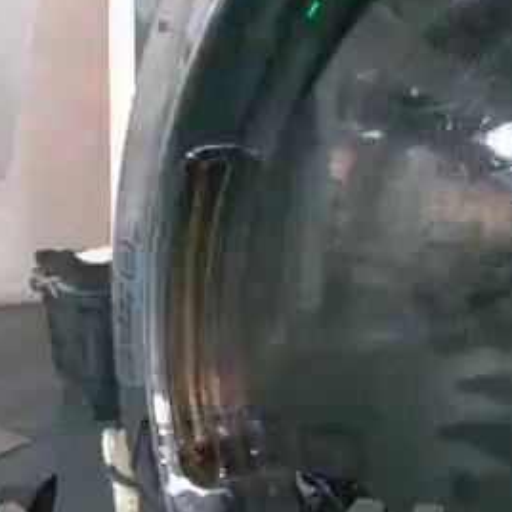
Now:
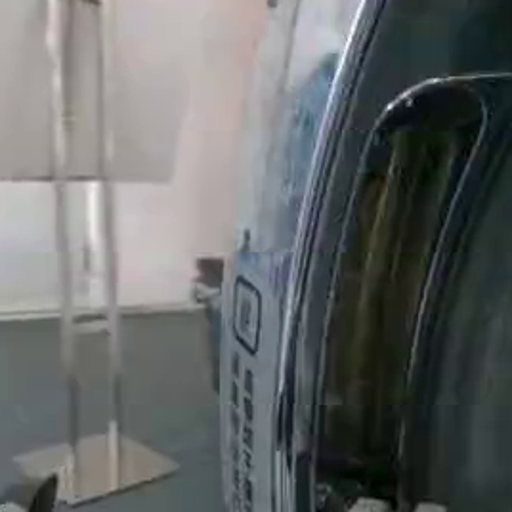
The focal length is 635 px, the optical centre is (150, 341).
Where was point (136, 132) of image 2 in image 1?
out of view
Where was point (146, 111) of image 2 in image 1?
out of view
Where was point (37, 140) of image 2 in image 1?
out of view
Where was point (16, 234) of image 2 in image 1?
out of view
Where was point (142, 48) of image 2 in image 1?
out of view
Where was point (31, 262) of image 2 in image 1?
out of view
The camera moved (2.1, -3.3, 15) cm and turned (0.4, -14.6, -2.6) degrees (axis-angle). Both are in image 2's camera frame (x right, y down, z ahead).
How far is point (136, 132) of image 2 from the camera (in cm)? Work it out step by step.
Same point in image 1: out of view, so can't triangulate
Depth by eye: about 138.7 cm
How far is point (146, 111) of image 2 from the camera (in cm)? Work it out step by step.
Same point in image 1: out of view, so can't triangulate
Depth by eye: about 138.0 cm
